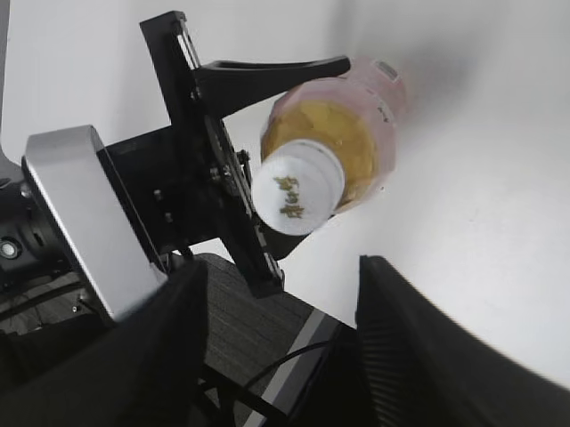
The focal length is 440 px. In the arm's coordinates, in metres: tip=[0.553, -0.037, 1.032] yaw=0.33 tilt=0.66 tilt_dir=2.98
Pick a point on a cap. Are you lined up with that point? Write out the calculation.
Cap: pixel (297, 197)
Where the gripper would land, going straight down: (466, 194)
Error right in the image ≈ -0.023 m
Error up in the image ≈ 0.019 m
Image right, in the arm's axes = (cos(yaw), sin(yaw)) = (cos(0.33), sin(0.33)) = (0.946, 0.324)
Image up, in the arm's axes = (-sin(yaw), cos(yaw)) = (-0.324, 0.946)
Move = error right × image right + error up × image up = -0.023 × (0.946, 0.324) + 0.019 × (-0.324, 0.946) = (-0.028, 0.011) m
Goal = tip + move = (0.553, -0.037) + (-0.028, 0.011) = (0.525, -0.026) m
Distance to move = √((-0.028)² + 0.011²) = 0.030 m
Lined up (within 0.02 m)? 0.030 ≥ 0.02, so no
